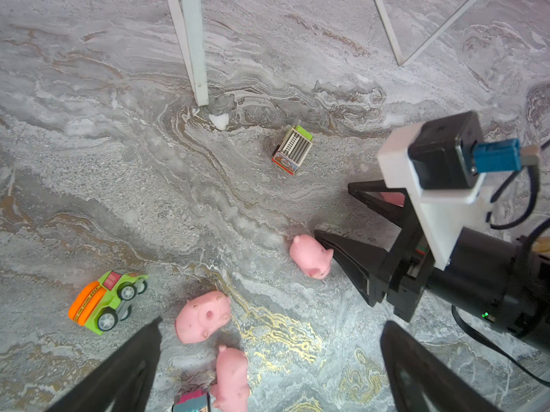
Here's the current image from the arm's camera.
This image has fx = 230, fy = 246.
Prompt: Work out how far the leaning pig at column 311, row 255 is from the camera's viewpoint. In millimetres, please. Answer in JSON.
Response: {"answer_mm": 223}

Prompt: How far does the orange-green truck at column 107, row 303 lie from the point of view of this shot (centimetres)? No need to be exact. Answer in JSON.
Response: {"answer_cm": 18}

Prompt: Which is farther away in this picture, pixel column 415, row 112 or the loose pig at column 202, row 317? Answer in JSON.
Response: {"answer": "pixel column 415, row 112"}

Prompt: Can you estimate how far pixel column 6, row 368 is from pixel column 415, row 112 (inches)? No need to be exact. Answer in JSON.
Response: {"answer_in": 19}

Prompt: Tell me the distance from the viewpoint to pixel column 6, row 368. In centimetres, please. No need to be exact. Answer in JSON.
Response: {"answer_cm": 17}

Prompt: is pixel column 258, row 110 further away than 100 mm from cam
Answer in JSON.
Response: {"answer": true}

